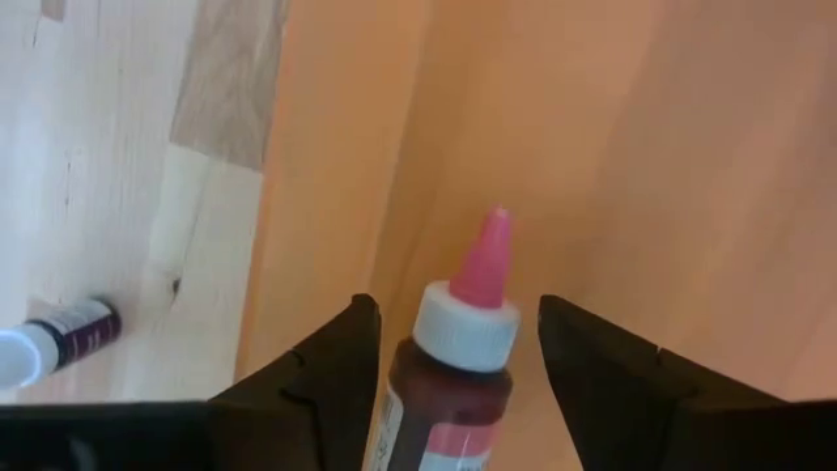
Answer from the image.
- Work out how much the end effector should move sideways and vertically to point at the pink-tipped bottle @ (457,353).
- 0.1 cm left, 0.9 cm down
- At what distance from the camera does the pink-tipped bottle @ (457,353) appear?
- 10.7 cm
